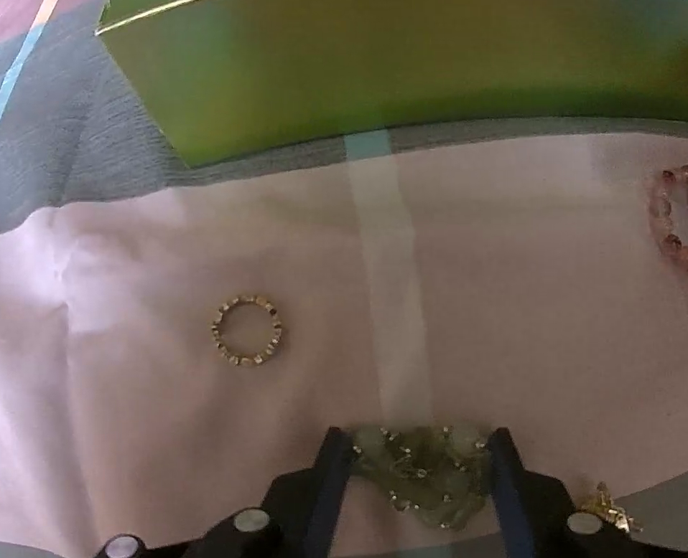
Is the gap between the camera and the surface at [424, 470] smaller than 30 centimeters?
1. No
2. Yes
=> 2
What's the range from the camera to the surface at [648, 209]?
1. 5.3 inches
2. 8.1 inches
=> 1
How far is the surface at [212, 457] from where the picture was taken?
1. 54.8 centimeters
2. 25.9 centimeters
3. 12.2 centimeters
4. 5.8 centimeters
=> 3
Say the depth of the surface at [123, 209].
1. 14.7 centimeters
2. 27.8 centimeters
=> 1
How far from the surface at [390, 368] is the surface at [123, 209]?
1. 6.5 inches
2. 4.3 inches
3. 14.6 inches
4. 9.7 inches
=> 2
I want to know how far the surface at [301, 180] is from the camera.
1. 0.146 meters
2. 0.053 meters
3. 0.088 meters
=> 1
